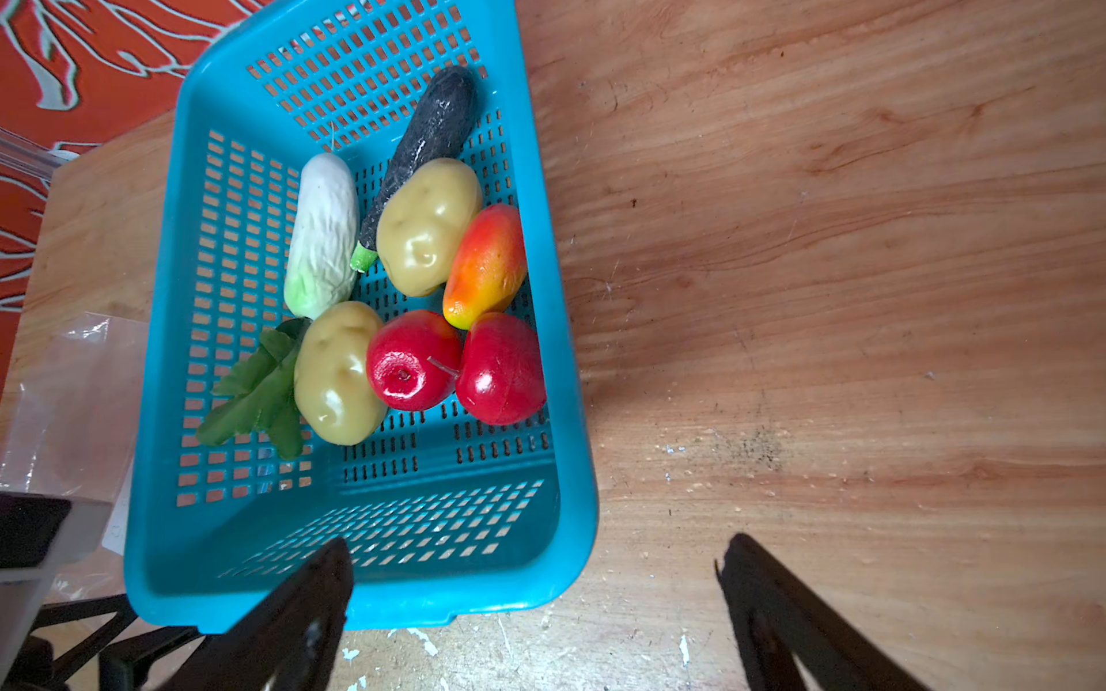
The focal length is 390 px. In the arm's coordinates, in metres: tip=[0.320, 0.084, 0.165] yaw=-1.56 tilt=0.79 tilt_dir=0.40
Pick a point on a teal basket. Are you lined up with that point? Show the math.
Teal basket: at (458, 505)
Spot straight below the gripper: (583, 517)
Error right in the image ≈ -0.094 m
Error up in the image ≈ -0.010 m (as if seen from straight overhead; perspective puts the point's pixel above the landing spot)
Image right, in the arm's axes = (cos(yaw), sin(yaw)) = (cos(-1.56), sin(-1.56)) = (0.011, -1.000)
Image up, in the arm's axes = (-sin(yaw), cos(yaw)) = (1.000, 0.011)
Move = error right · image right + error up · image up = -0.094 · (0.011, -1.000) + (-0.010) · (1.000, 0.011) = (-0.011, 0.094) m
New position = tip + move = (0.320, 0.084) + (-0.011, 0.094) = (0.309, 0.178) m
Distance to move = √((-0.011)² + 0.094²) = 0.095 m
Lined up (within 0.02 m)? 0.095 ≥ 0.02, so no
